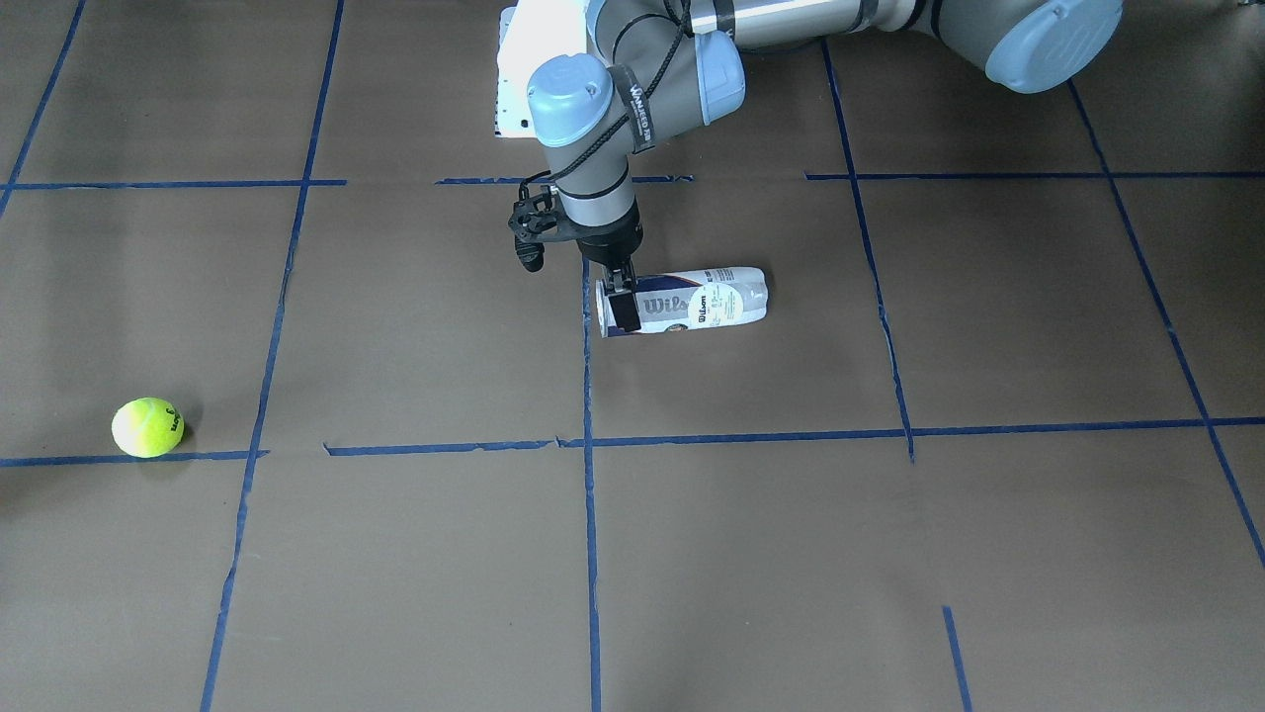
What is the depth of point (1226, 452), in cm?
86.3
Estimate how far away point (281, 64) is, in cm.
106.0
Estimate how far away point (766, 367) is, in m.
0.885
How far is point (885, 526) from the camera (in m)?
0.809
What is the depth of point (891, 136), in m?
1.062
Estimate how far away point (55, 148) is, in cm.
97.0
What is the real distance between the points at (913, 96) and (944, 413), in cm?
53.7
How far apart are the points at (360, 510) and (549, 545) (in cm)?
22.3
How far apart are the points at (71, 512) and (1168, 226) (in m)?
1.500
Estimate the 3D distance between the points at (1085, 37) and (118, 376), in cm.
115.0
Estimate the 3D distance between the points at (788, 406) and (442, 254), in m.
0.505
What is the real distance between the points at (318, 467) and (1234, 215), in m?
1.336
